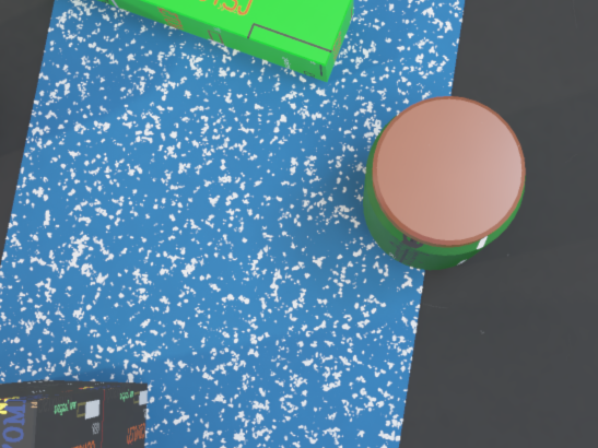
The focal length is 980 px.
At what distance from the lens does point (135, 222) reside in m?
0.582

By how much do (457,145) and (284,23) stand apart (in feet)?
0.480

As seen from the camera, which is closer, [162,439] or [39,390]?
[39,390]

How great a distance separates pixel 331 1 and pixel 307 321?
184 mm

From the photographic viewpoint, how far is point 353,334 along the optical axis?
0.567 meters

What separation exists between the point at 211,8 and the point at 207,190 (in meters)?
0.106

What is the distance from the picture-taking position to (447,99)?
1.529 ft

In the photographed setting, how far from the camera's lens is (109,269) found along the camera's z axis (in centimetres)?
57.9

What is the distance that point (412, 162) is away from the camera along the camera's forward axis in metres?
0.463

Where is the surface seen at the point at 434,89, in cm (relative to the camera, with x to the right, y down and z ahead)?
(8.0, -8.0, 58.3)

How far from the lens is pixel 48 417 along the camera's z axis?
15.02 inches

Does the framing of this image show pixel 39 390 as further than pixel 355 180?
No

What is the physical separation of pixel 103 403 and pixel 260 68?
0.228 metres

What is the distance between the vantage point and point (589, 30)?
58.4cm

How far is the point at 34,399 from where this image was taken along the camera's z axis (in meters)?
0.374

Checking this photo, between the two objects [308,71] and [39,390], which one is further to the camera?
[308,71]

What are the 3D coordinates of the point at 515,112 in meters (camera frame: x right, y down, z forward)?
(0.127, -0.066, 0.580)

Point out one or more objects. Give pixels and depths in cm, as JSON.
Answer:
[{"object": "jar", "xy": [442, 183], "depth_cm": 46.1}, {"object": "box", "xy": [215, 0], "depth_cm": 56.0}]
